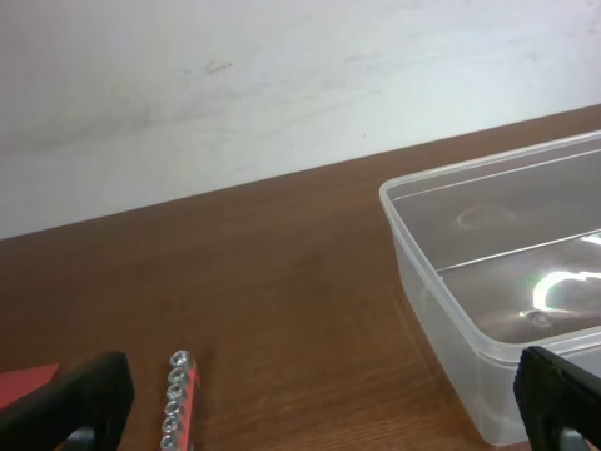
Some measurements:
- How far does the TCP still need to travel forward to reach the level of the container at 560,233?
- The container at 560,233 is 10.3 in ahead.
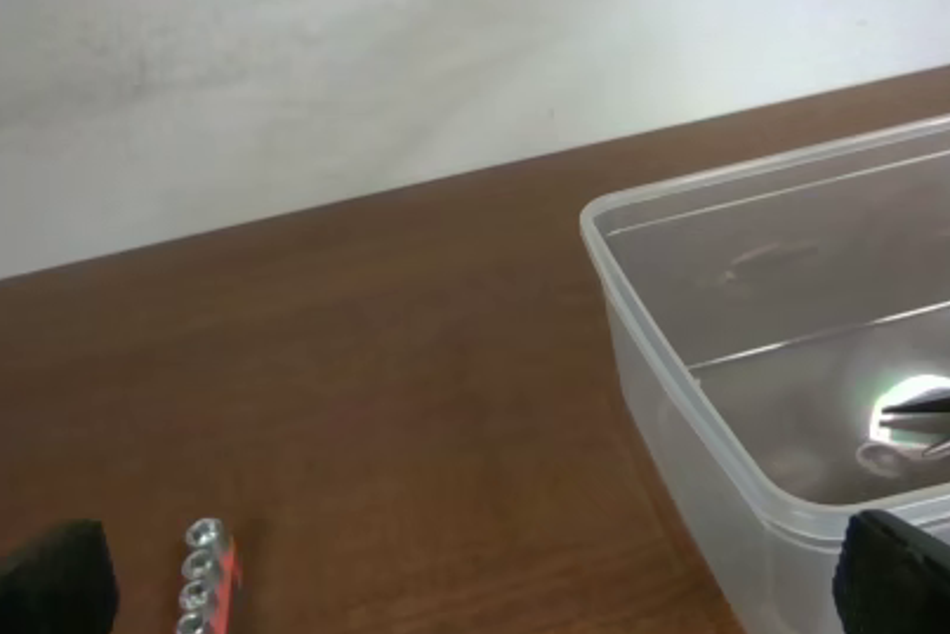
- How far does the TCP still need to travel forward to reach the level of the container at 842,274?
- The container at 842,274 is 10.0 in ahead.
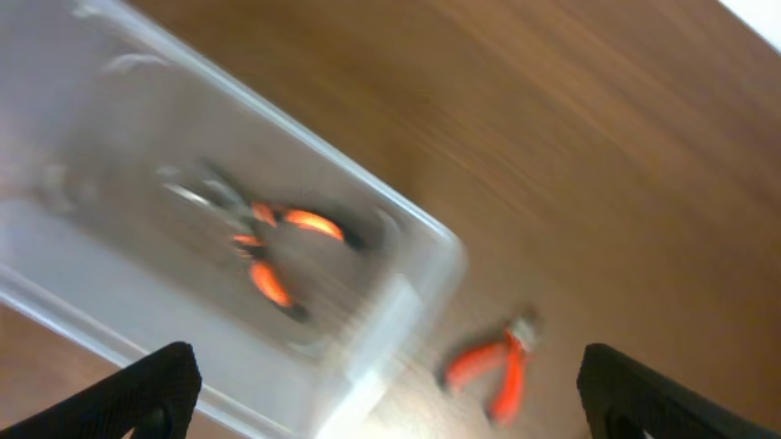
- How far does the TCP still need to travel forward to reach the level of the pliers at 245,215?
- The pliers at 245,215 is 9.3 in ahead.
